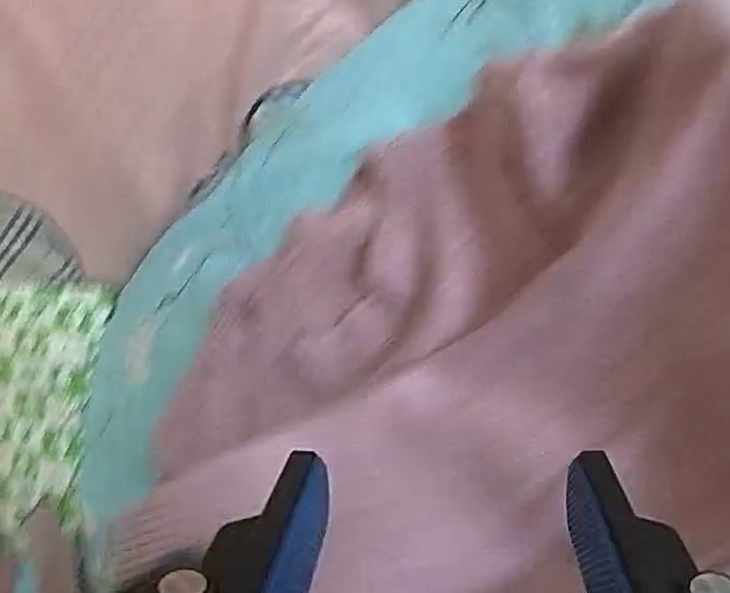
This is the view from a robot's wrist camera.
Pixel column 640, row 123 lies at roughly 21 cm from the camera.
Pixel column 198, row 63 lies at roughly 43 cm from the camera.
Pixel column 245, row 164 lies at roughly 48 cm from the camera.
